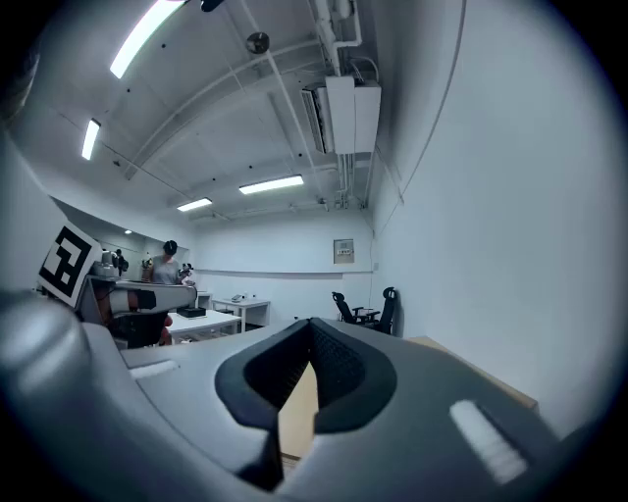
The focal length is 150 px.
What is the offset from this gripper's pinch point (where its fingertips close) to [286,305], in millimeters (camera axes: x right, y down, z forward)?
(-587, 1269, 3143)

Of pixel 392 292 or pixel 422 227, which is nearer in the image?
pixel 422 227

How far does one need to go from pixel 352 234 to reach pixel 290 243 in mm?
1425

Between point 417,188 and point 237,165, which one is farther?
point 237,165

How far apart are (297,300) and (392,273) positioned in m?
2.105

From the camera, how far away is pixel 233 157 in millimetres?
2217

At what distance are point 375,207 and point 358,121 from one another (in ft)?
5.737

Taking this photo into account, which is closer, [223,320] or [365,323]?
[223,320]

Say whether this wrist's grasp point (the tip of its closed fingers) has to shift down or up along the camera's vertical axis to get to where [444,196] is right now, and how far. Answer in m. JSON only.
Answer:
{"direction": "up", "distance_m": 0.370}

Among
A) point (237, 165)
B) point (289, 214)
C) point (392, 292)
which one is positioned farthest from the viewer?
point (289, 214)

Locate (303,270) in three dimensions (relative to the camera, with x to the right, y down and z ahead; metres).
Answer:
(-0.185, 0.497, 3.265)

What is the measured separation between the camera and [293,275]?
11.042 feet

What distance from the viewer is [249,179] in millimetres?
2697

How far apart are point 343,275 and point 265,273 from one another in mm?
1876

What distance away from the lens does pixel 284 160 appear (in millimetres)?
2293

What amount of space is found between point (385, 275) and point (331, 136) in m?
2.138

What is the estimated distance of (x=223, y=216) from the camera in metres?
3.676

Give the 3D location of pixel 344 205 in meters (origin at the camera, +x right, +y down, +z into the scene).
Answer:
(0.730, -0.943, 3.195)

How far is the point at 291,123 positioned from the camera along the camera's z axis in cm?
169.0

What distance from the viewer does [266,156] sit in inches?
88.79

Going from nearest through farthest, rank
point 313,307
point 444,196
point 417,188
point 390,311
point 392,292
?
point 444,196
point 417,188
point 390,311
point 392,292
point 313,307

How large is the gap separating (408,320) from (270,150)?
301.6 centimetres

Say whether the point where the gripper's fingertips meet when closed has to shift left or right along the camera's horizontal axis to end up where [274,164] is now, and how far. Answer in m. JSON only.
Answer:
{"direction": "left", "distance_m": 0.674}

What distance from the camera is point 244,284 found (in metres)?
3.617

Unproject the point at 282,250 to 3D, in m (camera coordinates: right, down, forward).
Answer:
(-0.710, 0.065, 3.483)

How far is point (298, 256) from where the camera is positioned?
3359 millimetres

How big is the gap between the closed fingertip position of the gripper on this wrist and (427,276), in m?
1.291
